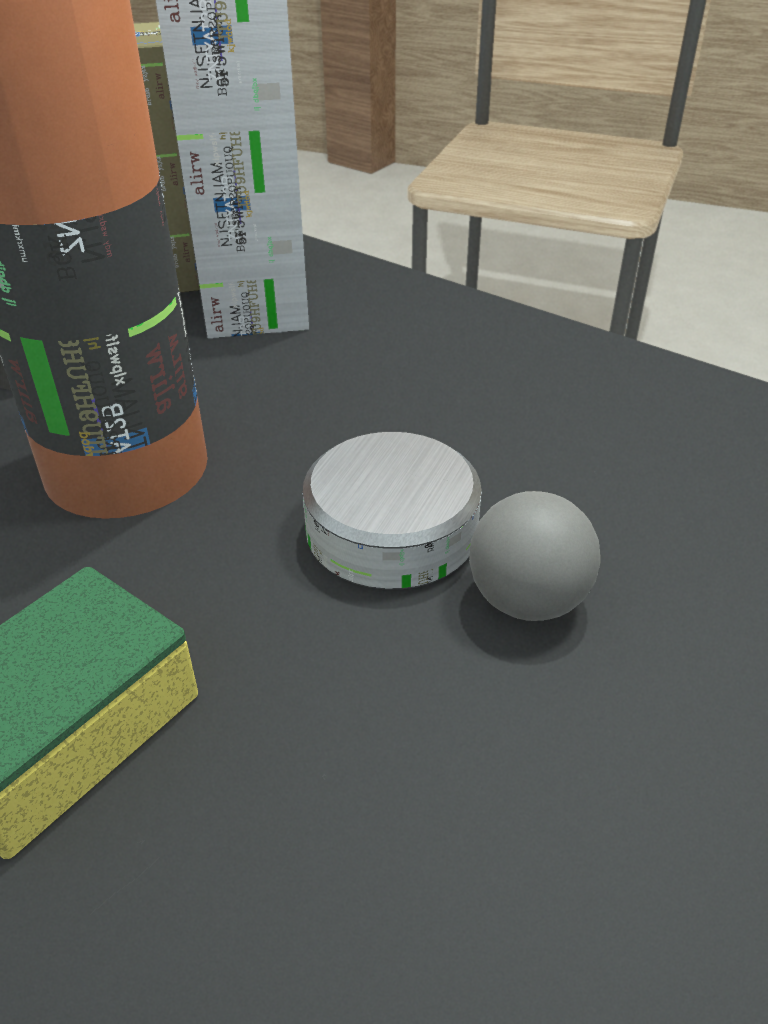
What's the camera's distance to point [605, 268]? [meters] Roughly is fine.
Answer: About 2.35 m.
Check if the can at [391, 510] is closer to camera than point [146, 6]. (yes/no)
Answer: Yes.
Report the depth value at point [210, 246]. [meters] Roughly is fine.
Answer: About 0.55 m.
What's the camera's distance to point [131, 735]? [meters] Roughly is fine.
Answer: About 0.34 m.
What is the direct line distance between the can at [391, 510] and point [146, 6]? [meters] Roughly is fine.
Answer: About 3.12 m.
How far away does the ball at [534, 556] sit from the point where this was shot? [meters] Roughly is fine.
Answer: About 0.36 m.
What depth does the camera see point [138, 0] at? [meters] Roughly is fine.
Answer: About 2.92 m.
